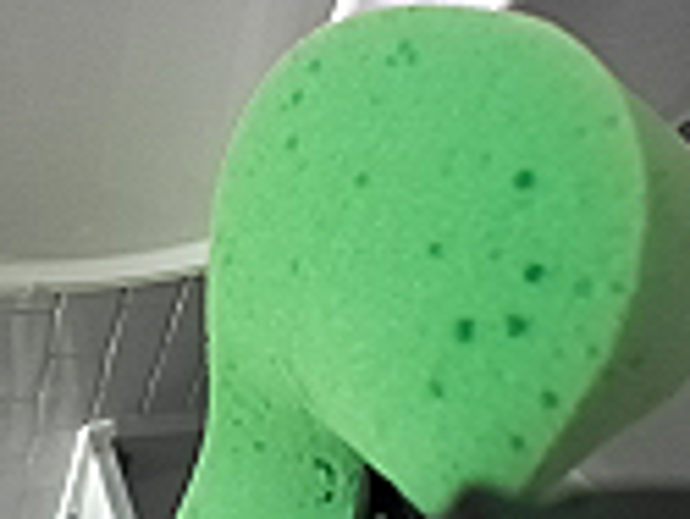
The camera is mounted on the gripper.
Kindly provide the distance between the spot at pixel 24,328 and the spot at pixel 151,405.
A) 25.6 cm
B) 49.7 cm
A) 25.6 cm
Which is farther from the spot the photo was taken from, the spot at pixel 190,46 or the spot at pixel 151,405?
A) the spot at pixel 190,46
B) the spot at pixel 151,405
B) the spot at pixel 151,405
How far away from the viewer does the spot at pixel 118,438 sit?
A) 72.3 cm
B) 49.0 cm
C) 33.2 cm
A) 72.3 cm
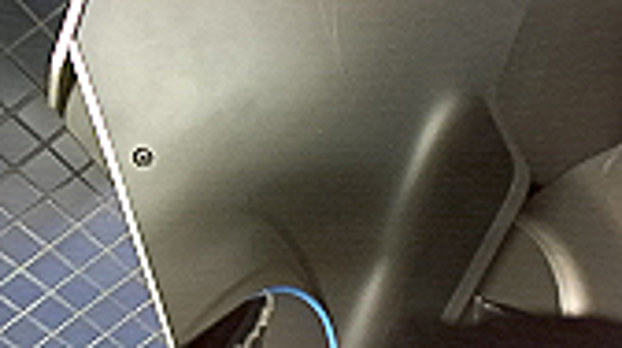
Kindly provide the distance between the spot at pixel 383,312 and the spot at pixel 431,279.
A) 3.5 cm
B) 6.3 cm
A) 3.5 cm
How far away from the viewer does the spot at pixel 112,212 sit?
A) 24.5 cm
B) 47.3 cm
B) 47.3 cm
